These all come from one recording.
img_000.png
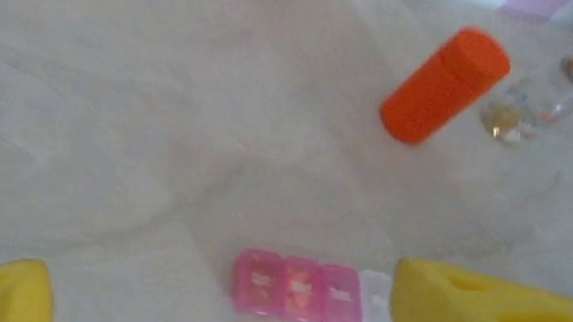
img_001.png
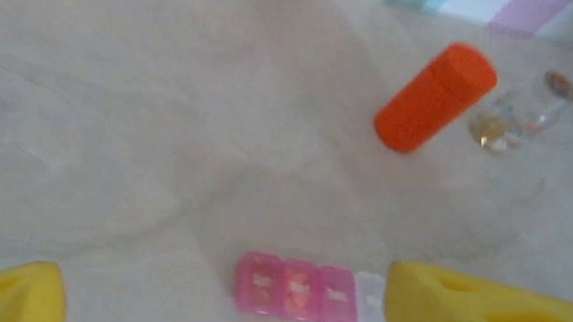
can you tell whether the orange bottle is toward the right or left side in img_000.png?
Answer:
right
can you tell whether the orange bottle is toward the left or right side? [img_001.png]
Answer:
right
